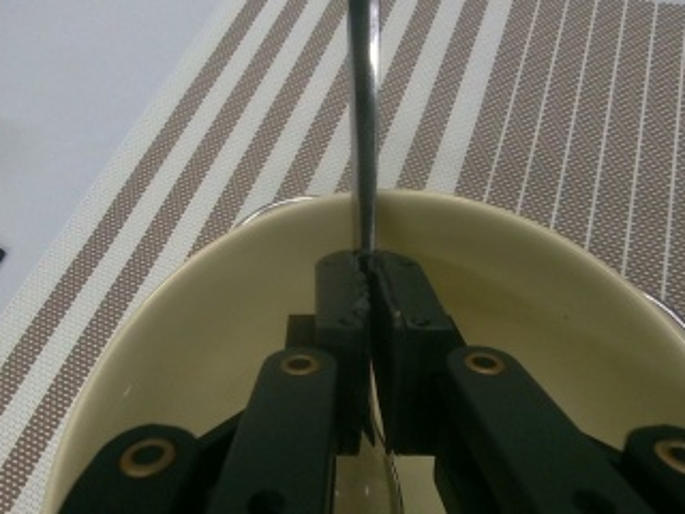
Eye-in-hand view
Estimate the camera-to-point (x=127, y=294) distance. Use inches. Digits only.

6.9

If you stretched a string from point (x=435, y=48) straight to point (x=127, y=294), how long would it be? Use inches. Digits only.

7.0

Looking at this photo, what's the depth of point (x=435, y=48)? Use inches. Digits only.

8.8

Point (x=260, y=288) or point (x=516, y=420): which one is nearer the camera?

point (x=516, y=420)

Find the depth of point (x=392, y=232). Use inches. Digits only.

3.6

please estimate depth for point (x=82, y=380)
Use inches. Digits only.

6.4

